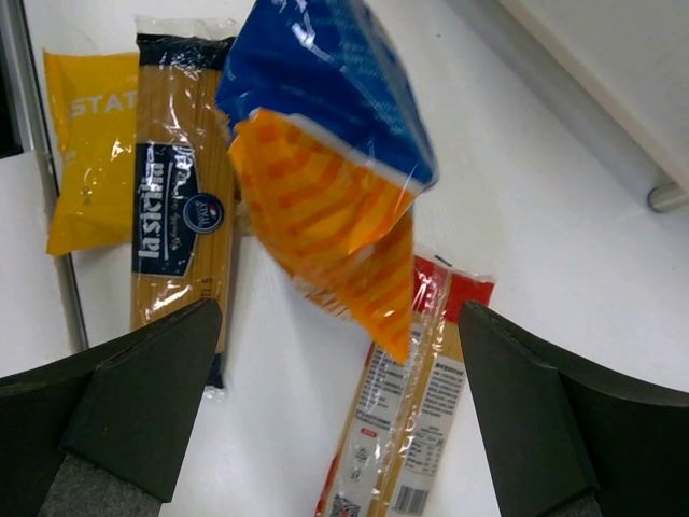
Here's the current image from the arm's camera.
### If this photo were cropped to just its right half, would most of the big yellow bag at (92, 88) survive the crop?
no

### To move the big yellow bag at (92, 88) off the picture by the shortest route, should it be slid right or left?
left

